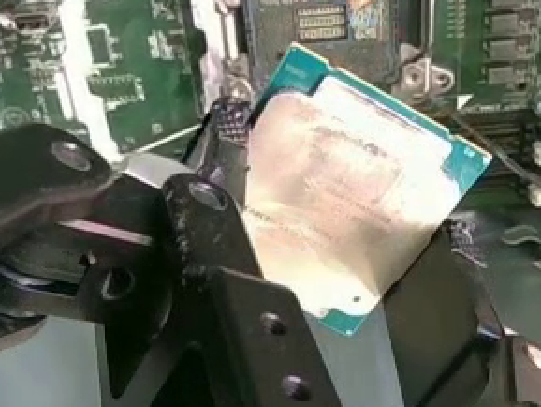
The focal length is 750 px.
what's the real distance the spot at (442,274) to the spot at (424,402)
=> 2.5 cm
Verify: the spot at (508,321) has smaller depth from the camera than the spot at (442,274).
=> no
distance camera the spot at (388,205)
=> 14.5 cm
Check whether the distance from the camera to the spot at (122,374) is below 5 cm.
=> no
Say which is more distant from the camera: the spot at (102,74) or the spot at (424,402).
=> the spot at (102,74)
Depth to the spot at (463,310), please.
=> 12.9 cm
